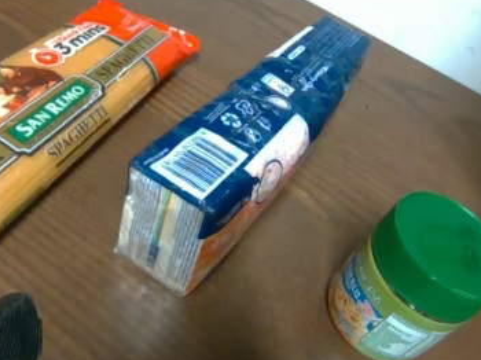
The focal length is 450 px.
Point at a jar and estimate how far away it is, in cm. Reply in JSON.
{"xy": [414, 283], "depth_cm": 21.5}
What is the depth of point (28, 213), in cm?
25.5
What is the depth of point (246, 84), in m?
0.29
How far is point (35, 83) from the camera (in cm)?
28.4
